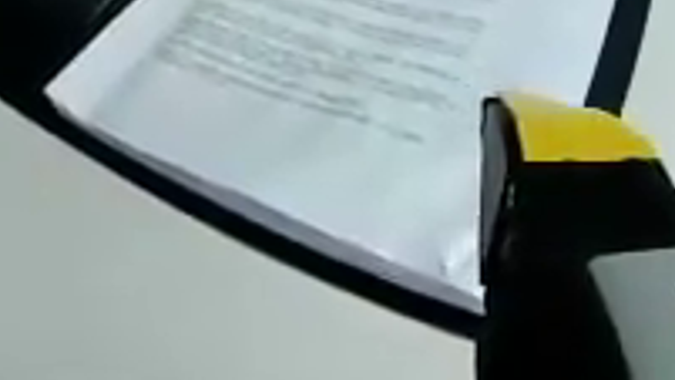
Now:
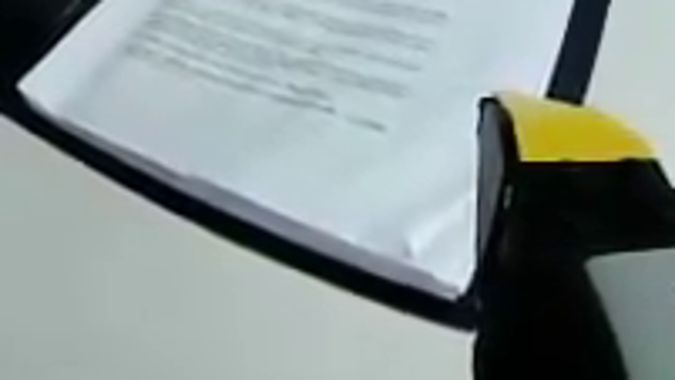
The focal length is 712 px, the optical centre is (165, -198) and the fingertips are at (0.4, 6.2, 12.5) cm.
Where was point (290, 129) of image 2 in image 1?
[323, 138]
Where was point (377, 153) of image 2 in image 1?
[413, 163]
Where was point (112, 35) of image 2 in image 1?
[141, 39]
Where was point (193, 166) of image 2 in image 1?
[221, 175]
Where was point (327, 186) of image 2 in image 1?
[359, 197]
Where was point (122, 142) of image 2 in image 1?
[150, 150]
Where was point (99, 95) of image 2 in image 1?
[127, 101]
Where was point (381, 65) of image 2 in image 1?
[416, 73]
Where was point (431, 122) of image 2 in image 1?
[468, 133]
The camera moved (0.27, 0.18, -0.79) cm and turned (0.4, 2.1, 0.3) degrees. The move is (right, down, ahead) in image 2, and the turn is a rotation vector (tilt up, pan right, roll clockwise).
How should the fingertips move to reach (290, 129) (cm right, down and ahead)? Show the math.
Match in image 1: (323, 138)
Lens distortion: too large to triangulate
Depth ≈ 25.1 cm
Right of the camera ≈ 4.8 cm
Down from the camera ≈ 12.6 cm
Offset = (right, down, depth) − fingertips = (4.8, 12.6, 25.1) − (0.4, 6.2, 12.5) = (4.4, 6.4, 12.6) cm
Between the fingers? no
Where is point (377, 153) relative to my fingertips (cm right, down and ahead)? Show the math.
Match in image 1: (413, 163)
Lens distortion: too large to triangulate
Depth ≈ 22.8 cm
Right of the camera ≈ 7.7 cm
Down from the camera ≈ 12.7 cm
Offset = (right, down, depth) − fingertips = (7.7, 12.7, 22.8) − (0.4, 6.2, 12.5) = (7.3, 6.5, 10.3) cm
Between the fingers? no
